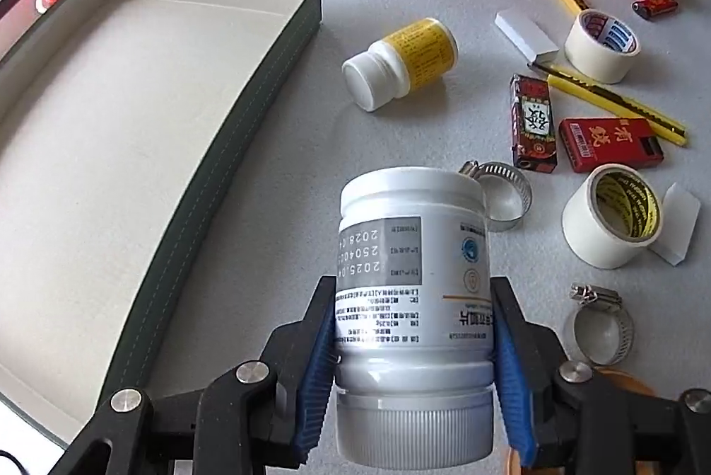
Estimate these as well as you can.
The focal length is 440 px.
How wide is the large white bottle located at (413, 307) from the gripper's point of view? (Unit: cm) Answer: 3.6 centimetres
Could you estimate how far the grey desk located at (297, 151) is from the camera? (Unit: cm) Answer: 22.6 centimetres
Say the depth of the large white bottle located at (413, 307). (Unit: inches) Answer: 3.5 inches
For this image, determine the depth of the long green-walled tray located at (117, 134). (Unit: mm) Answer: 210 millimetres
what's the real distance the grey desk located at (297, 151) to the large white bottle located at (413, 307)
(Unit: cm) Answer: 15.8 centimetres
